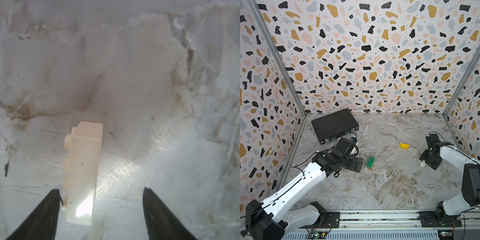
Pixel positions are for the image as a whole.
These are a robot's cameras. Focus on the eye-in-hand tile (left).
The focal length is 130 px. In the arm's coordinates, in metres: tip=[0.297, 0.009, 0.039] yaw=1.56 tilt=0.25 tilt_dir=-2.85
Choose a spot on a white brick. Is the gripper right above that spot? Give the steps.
White brick: pixel (82, 172)
Spot straight below the gripper: (105, 171)
Error right in the image ≈ -0.013 m
Error up in the image ≈ 0.019 m
Image right, in the arm's axes = (cos(yaw), sin(yaw)) = (cos(1.56), sin(1.56)) = (0.011, 1.000)
Image up, in the arm's axes = (-sin(yaw), cos(yaw)) = (-1.000, 0.011)
Move = error right · image right + error up · image up = -0.013 · (0.011, 1.000) + 0.019 · (-1.000, 0.011) = (-0.019, -0.013) m
Goal = tip + move = (0.297, 0.009) + (-0.019, -0.013) = (0.278, -0.004) m
Length of the move = √((-0.019)² + (-0.013)²) = 0.023 m
Lined up (within 0.02 m)? 0.023 ≥ 0.02, so no
